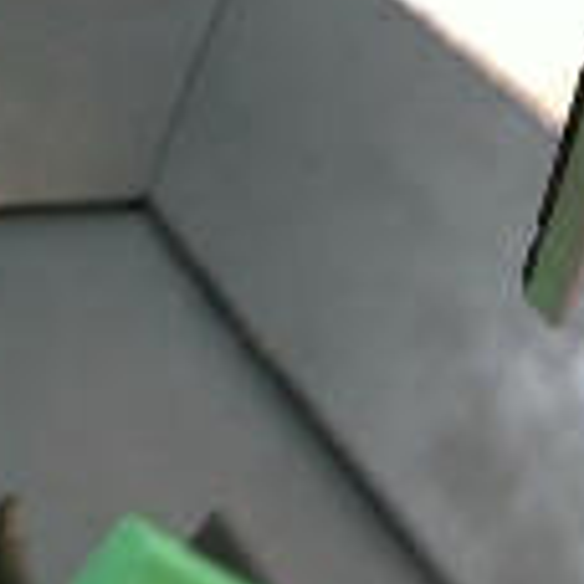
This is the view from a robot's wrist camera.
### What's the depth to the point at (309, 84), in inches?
~20.6 inches.

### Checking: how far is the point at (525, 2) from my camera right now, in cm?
~56.5 centimeters.

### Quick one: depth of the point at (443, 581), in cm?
~39.5 centimeters.

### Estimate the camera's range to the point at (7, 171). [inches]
~17.5 inches.

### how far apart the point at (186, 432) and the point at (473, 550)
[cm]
~14.7 centimeters.

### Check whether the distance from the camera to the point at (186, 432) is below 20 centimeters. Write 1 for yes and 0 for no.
0

